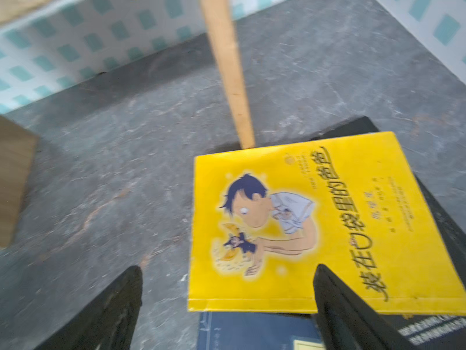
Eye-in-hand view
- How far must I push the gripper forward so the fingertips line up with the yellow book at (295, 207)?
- About 9.1 centimeters.
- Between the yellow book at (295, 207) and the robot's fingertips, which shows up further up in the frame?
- The yellow book at (295, 207).
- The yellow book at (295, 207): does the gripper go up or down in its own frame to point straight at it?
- Down.
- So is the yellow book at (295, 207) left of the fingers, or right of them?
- Right.
